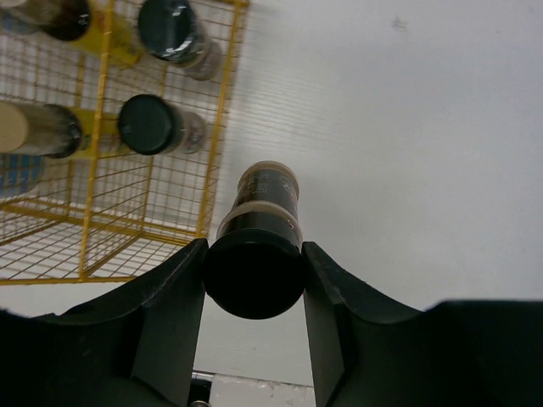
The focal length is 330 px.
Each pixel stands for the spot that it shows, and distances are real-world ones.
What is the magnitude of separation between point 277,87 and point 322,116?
58 mm

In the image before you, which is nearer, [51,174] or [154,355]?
[154,355]

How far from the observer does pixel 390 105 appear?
36.1 centimetres

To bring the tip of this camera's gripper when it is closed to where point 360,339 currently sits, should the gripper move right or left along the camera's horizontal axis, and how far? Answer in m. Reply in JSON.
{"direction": "right", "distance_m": 0.021}

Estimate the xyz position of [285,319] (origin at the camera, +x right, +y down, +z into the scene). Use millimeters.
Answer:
(21, 135, 404)

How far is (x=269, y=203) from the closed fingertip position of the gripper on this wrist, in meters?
0.022

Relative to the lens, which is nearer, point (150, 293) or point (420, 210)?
point (150, 293)

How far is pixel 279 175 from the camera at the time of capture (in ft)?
0.677

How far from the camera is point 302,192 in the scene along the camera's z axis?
1.234 feet

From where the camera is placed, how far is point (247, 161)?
1.208ft

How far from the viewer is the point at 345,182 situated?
376 mm

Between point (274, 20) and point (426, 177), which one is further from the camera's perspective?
point (426, 177)

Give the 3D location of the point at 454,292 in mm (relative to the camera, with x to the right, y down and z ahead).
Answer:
(230, 104, 405)

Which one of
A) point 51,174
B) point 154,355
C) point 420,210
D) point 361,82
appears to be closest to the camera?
point 154,355

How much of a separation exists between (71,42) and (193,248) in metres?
0.184

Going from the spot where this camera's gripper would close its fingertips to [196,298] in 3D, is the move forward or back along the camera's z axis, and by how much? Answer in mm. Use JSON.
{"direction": "back", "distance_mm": 28}

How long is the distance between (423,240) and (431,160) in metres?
0.094

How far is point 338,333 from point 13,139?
19.5 cm

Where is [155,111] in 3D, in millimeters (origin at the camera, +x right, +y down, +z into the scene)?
(-74, -64, 218)

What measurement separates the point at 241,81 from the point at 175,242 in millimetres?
189

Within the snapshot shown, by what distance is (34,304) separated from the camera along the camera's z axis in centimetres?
39.3

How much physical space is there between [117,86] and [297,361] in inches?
15.03

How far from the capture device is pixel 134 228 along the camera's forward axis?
371 mm

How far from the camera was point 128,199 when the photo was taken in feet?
1.203

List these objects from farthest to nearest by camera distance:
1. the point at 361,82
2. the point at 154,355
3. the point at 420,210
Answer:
the point at 420,210
the point at 361,82
the point at 154,355

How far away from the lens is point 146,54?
1.121 feet

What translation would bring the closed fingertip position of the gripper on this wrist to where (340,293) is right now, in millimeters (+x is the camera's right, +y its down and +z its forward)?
(24, 5, -64)
